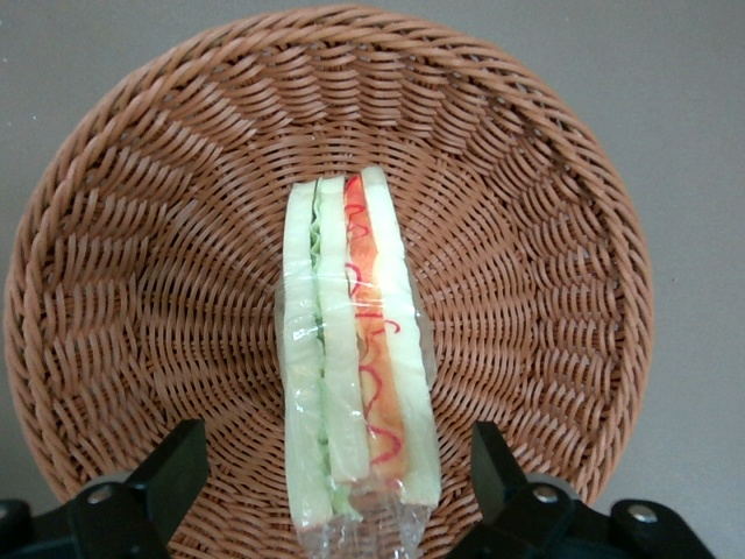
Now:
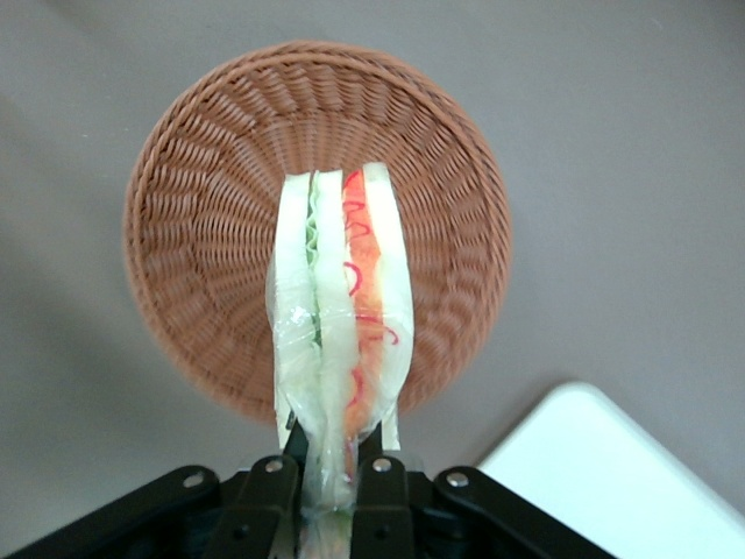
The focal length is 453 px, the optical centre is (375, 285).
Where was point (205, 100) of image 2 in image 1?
[178, 88]
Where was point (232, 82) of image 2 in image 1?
[229, 61]
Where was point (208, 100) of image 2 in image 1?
[184, 88]
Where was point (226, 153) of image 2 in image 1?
[204, 175]
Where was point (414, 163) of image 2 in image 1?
[497, 220]
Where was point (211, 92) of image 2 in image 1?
[190, 75]
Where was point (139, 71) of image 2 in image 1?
[62, 25]
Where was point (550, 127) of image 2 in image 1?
[677, 185]
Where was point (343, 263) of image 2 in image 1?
moved
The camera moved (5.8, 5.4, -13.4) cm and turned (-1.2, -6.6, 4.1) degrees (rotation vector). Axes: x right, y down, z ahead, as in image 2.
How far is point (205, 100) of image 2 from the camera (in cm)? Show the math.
Match in image 1: (178, 88)
Lens distortion: small
With the camera's turn undone = (178, 88) rotated by (1.2, 6.6, -4.1) degrees = (223, 98)
Parallax in x = 223 - 205 = 18 px
Pixels from centre = 223 - 375 = -152 px
Depth = (focal length * move right - pixels from centre * move ahead) / parallax = (453 * 5.8 - (-152) * (-13.4)) / 18 = (2627.4 - 2036.8) / 18 = 590.6 / 18 = 32.8 cm
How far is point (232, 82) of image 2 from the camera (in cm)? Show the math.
Match in image 1: (229, 61)
Lens distortion: small
With the camera's turn undone = (229, 61) rotated by (1.2, 6.6, -4.1) degrees = (268, 65)
Parallax in x = 268 - 232 = 36 px
Pixels from centre = 268 - 375 = -107 px
Depth = (focal length * move right - pixels from centre * move ahead) / parallax = (453 * 5.8 - (-107) * (-13.4)) / 36 = (2627.4 - 1433.8) / 36 = 1193.6 / 36 = 33.2 cm
